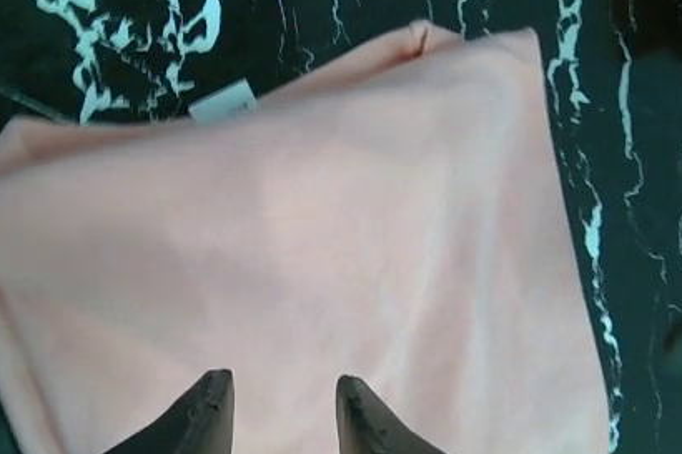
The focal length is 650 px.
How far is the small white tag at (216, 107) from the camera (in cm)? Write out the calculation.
True size ≈ 2.3 cm
Opposite edges: (193, 119), (251, 92)
Size in pixels = √((251 - 193)² + (119 - 92)²) = 64 px
Distance from the camera = focal length · true size / size in pixels = 650 · 2.3 / 64 = 23.4 cm
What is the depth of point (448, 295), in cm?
25.1
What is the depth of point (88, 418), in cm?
19.7
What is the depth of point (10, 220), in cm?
18.1
